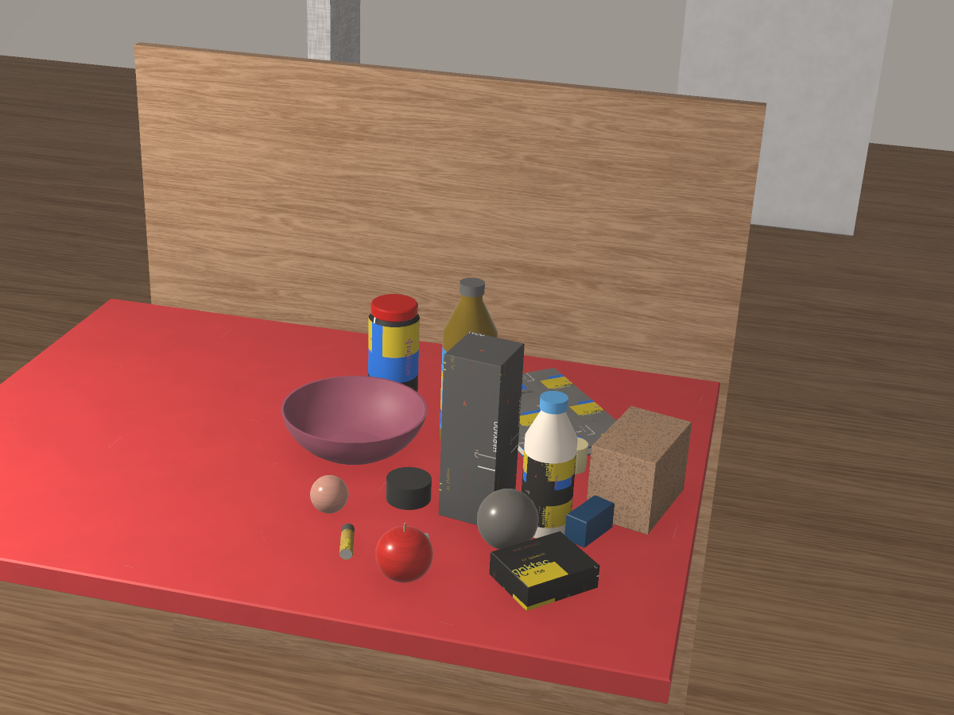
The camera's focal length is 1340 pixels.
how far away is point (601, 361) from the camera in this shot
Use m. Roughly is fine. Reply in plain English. Approximately 2.0 m.
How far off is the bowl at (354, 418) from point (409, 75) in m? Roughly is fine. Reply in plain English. About 0.5 m apart.
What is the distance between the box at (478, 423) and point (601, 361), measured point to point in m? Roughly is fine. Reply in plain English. It comes to 0.6 m.
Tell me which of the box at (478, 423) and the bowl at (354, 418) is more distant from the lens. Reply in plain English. the bowl
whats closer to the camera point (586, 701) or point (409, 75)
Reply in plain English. It looks like point (409, 75) is nearer.
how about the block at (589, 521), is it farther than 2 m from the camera no
